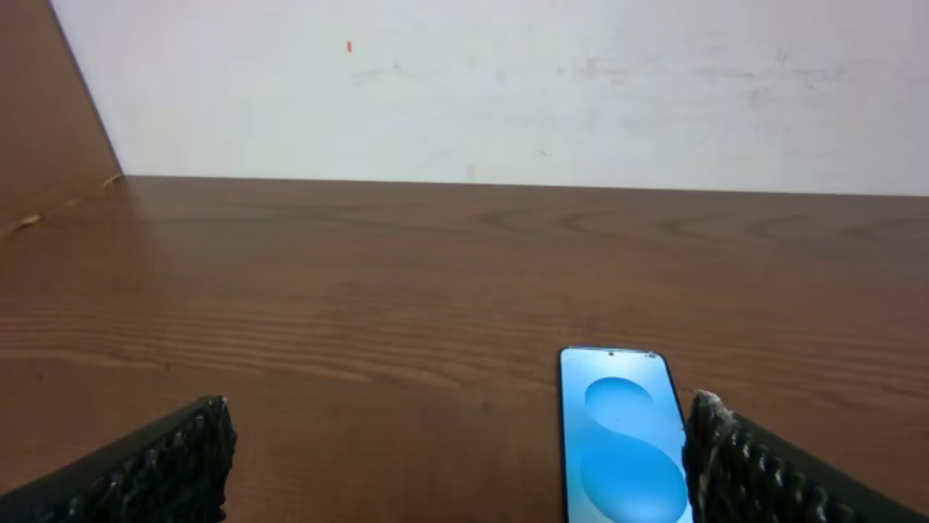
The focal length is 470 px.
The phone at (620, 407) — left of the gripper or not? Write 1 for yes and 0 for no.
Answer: 0
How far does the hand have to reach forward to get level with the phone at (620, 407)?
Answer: 15.3 cm ahead.
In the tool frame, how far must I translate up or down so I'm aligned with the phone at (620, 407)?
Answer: It's 13.8 cm down in the gripper's frame.
